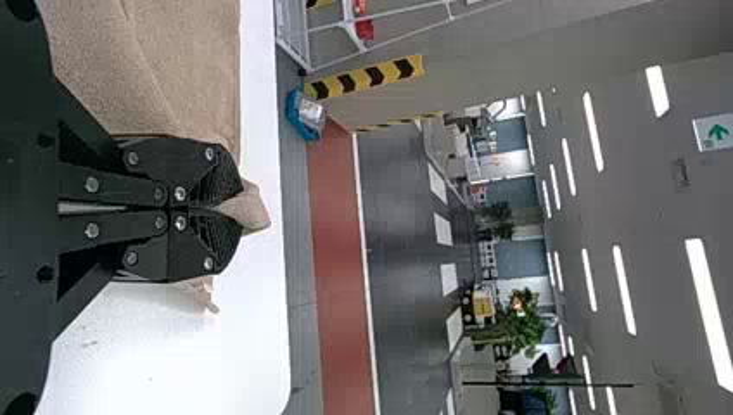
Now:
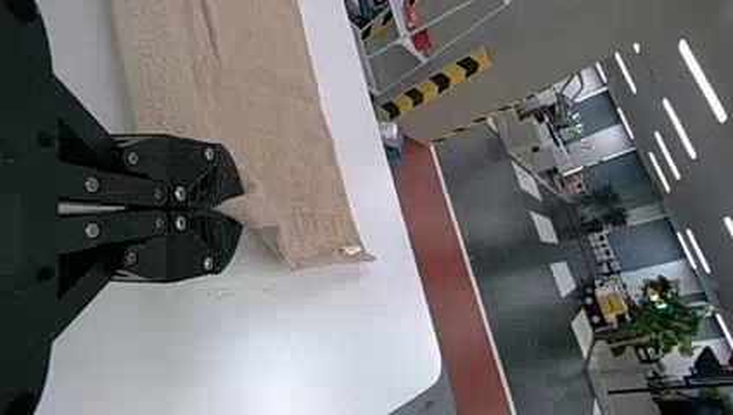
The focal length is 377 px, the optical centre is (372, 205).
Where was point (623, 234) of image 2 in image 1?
[506, 246]
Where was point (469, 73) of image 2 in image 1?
[402, 75]
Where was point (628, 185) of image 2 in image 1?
[520, 205]
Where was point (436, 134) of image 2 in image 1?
[360, 125]
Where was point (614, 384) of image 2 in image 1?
[469, 376]
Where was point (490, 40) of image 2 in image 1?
[429, 50]
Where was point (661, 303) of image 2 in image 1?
[521, 311]
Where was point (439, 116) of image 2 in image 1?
[366, 109]
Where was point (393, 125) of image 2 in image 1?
[318, 106]
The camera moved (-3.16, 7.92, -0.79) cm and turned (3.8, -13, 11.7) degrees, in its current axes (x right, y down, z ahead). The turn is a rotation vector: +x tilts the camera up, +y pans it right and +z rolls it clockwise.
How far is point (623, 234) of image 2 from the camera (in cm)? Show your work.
Match in image 1: (506, 246)
Lens distortion: small
With the camera's turn undone = (506, 246) rotated by (-3.8, 13, -11.7) degrees = (623, 237)
Parallax in y = 237 − 234 = 3 px, too small to triangulate
Depth ≈ 1264.7 cm
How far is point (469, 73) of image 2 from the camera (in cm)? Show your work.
Match in image 1: (402, 75)
Lens distortion: small
With the camera's turn undone = (402, 75) rotated by (-3.8, 13, -11.7) degrees = (463, 86)
Parallax in y = 86 − 73 = 13 px
Pixels from centre = 86 − 205 = -119 px
Depth = (focal length × move down − pixels from centre × move ahead) / parallax = (377 × 7.92 − (-119) × (-0.79)) / 13 = (2985.84 − 94.01) / 13 = 2891.83 / 13 = 222.4 cm
